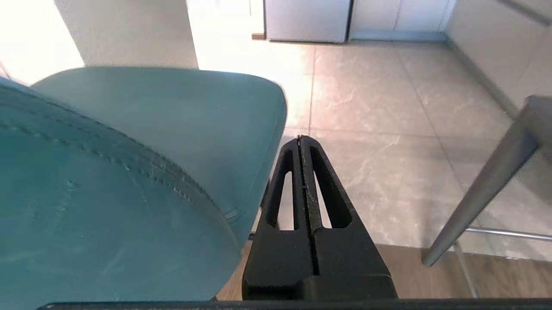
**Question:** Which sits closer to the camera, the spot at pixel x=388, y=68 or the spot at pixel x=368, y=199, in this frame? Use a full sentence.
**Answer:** Looking at the spot at pixel x=388, y=68 and the spot at pixel x=368, y=199, what sits nearer the lens is the spot at pixel x=368, y=199.

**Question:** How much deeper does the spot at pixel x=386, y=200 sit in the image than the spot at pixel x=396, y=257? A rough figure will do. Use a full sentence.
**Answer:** Compared with the spot at pixel x=396, y=257, the spot at pixel x=386, y=200 is farther from the lens by 16 centimeters.

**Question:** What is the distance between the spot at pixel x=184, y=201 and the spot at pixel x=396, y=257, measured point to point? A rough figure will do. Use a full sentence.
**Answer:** distance from the spot at pixel x=184, y=201 to the spot at pixel x=396, y=257 is roughly 87 centimeters

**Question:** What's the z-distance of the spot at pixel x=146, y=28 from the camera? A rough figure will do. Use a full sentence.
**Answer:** The spot at pixel x=146, y=28 sits 83 centimeters from the camera.

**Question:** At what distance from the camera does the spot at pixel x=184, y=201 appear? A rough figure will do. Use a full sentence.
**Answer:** The camera sees the spot at pixel x=184, y=201 at a depth of 15 centimeters.

